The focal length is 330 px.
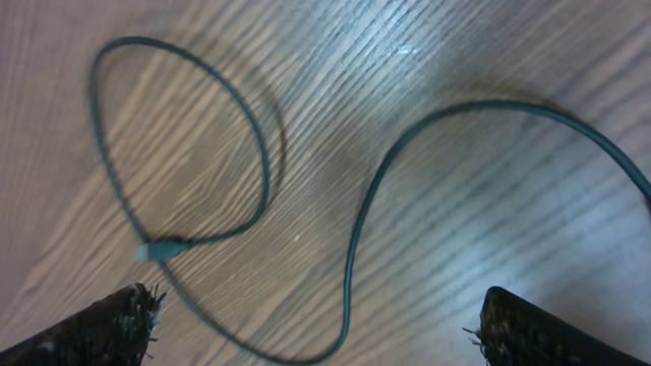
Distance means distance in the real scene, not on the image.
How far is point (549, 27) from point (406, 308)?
166mm

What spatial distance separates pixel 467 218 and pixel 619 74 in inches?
3.48

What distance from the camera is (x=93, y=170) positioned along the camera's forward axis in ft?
0.813

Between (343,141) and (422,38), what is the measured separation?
6.4 centimetres

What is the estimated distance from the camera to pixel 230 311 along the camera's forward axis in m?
0.255

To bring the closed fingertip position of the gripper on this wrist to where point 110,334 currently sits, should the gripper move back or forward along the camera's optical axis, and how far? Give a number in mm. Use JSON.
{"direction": "back", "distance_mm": 20}

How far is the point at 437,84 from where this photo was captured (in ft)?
0.518

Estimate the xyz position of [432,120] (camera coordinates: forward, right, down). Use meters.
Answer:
(0.164, 0.055, -0.030)

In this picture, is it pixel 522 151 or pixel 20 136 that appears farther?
pixel 20 136

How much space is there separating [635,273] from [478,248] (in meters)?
0.071

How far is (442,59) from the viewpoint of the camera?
6.05 inches

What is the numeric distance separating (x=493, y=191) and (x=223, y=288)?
19.6cm

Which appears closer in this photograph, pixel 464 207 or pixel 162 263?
pixel 464 207

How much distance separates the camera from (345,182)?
0.189m

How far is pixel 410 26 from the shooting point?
0.502ft

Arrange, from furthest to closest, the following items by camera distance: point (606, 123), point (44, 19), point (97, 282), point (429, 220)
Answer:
point (97, 282) → point (44, 19) → point (429, 220) → point (606, 123)

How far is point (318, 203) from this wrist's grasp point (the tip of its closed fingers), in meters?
0.107

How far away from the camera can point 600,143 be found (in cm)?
14.4

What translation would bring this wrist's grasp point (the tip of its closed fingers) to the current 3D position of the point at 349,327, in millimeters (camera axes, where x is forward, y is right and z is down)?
(130, 18, 65)

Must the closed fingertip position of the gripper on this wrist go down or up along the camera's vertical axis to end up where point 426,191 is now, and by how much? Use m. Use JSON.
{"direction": "up", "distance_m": 0.029}

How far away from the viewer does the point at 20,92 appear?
243 millimetres

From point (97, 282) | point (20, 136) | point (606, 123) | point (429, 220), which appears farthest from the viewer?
point (97, 282)

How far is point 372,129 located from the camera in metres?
0.175

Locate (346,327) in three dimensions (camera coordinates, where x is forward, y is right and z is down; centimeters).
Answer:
(22.3, 1.6, 9.9)

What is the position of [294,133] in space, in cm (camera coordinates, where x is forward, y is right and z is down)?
(18.8, -1.6, -2.7)

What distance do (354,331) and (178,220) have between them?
14.7 centimetres

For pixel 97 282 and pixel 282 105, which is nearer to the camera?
pixel 282 105
